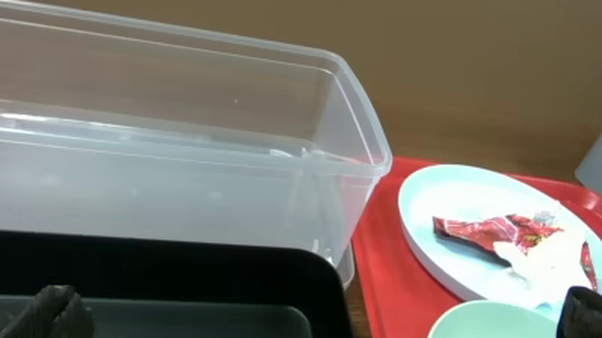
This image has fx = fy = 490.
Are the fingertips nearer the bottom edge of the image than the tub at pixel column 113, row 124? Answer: yes
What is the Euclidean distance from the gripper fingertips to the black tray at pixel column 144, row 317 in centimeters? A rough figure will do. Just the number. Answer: 22
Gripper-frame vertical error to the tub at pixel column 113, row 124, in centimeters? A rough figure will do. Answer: down 11
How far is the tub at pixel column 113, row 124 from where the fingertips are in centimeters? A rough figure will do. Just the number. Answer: 38
